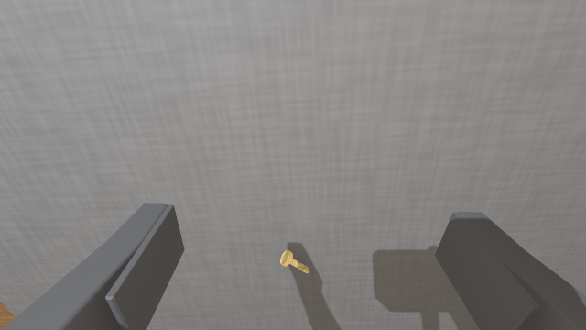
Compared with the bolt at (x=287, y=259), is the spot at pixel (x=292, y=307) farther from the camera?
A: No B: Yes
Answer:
B
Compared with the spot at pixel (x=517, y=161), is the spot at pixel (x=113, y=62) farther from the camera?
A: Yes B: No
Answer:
B
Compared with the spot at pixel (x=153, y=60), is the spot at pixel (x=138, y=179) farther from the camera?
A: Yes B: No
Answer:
A
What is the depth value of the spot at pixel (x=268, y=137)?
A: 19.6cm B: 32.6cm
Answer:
A
